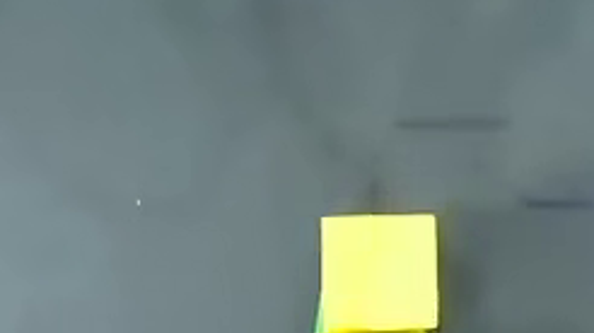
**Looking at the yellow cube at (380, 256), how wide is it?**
Looks like 2.9 centimeters.

